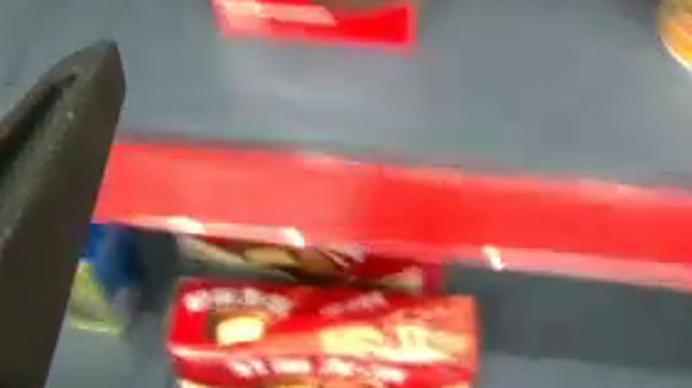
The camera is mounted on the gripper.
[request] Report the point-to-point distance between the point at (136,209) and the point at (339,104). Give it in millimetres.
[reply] 108
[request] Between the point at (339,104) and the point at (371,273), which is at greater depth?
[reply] point at (371,273)
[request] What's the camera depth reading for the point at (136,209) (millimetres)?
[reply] 385
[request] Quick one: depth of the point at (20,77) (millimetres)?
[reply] 386
